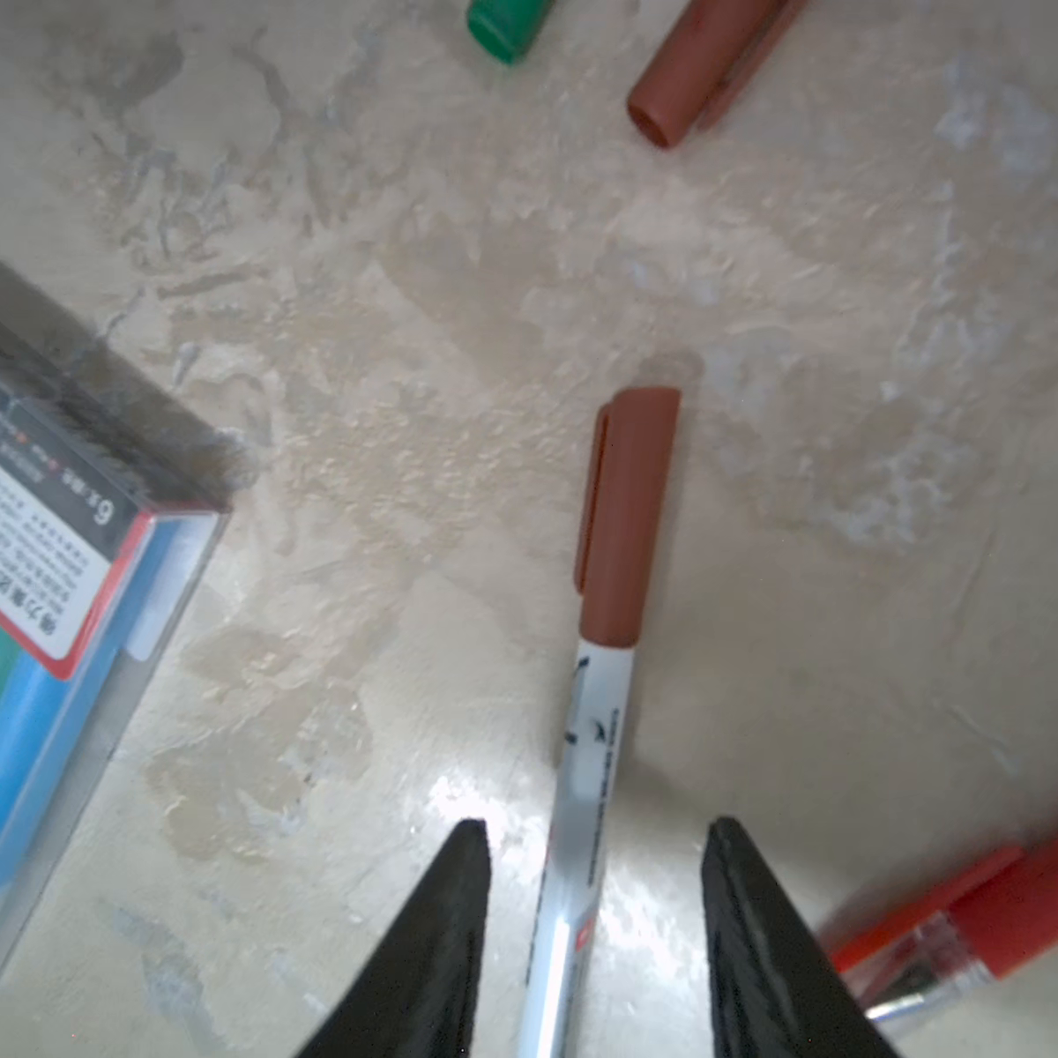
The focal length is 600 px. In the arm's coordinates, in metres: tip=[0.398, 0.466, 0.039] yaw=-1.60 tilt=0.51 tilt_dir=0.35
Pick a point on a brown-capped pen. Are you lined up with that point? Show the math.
Brown-capped pen: pixel (603, 704)
Going straight down, the gripper lands at: (618, 813)
Error right in the image ~ -0.002 m
Error up in the image ~ 0.020 m
Image right, in the arm's axes = (cos(yaw), sin(yaw)) = (cos(-1.60), sin(-1.60)) = (-0.029, -1.000)
Image up, in the arm's axes = (-sin(yaw), cos(yaw)) = (1.000, -0.029)
Move = error right * image right + error up * image up = -0.002 * (-0.029, -1.000) + 0.020 * (1.000, -0.029) = (0.020, 0.001) m
Target = tip + move = (0.398, 0.466) + (0.020, 0.001) = (0.418, 0.467) m
Distance to move = sqrt(0.020**2 + 0.001**2) = 0.02002 m
Lined up (within 0.02 m)? 0.02002 >= 0.02, so no
